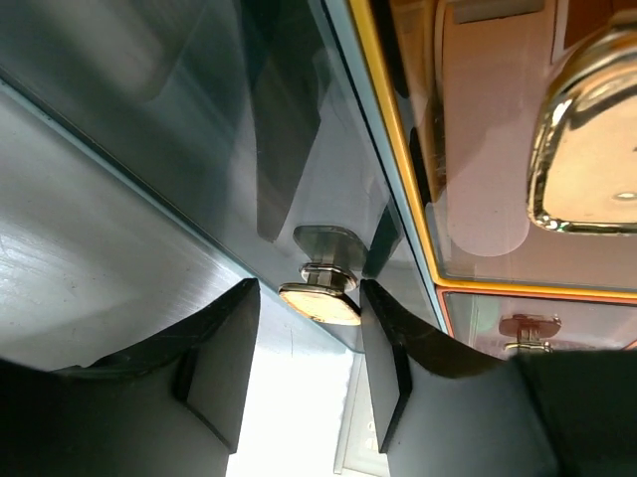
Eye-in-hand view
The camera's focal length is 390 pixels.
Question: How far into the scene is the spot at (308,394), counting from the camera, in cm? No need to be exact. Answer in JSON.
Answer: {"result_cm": 24}

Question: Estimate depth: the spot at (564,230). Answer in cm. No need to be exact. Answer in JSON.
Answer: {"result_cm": 6}

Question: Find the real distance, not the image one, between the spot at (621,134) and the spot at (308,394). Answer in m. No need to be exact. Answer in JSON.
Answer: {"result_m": 0.22}

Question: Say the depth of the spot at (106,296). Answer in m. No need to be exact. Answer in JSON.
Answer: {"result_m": 0.11}

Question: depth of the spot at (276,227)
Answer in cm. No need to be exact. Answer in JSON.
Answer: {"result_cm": 12}

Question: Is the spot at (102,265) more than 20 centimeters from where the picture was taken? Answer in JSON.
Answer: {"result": false}

